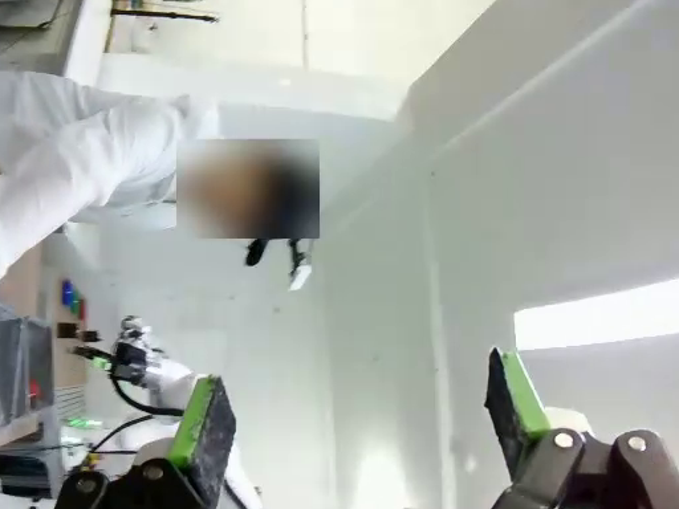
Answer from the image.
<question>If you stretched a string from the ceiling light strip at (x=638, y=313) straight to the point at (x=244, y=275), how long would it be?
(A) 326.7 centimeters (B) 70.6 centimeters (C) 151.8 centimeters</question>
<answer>(A)</answer>
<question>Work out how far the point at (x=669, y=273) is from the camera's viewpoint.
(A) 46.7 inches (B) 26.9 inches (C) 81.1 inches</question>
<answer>(A)</answer>
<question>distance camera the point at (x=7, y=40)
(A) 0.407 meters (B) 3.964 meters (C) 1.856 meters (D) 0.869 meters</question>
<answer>(C)</answer>
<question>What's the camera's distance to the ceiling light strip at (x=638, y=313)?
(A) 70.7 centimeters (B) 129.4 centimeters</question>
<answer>(B)</answer>
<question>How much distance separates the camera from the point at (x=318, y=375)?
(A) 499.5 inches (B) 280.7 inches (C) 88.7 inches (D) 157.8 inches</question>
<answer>(D)</answer>
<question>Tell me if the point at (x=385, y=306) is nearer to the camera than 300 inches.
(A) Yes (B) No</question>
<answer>(A)</answer>
